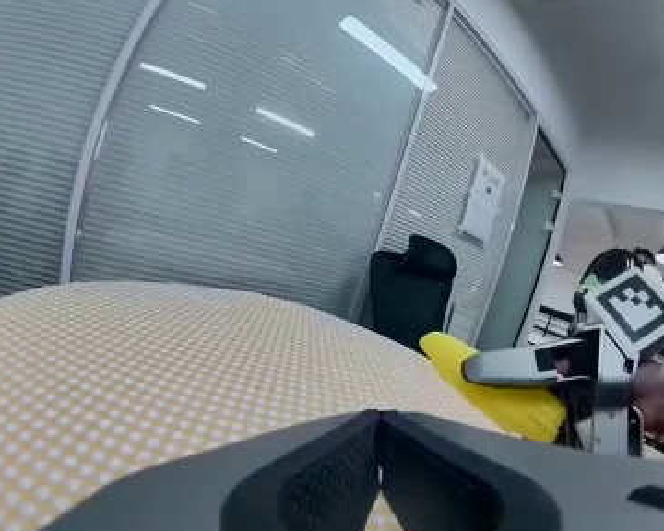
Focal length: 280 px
### Looking at this photo, what's the depth of pixel (163,82)? Use meters.
About 0.71 m from the camera.

### farther from camera: pixel (225,246) than pixel (528,430)?
yep

### Depth to pixel (576,120), please. Use meters.
1.91 m, roughly.

### Tell me the distance between the camera and pixel (519,194). Use meters.
I'd say 1.68 m.

### How far into the scene is pixel (541,201), counting from the camera? Use meters.
It's 2.10 m away.

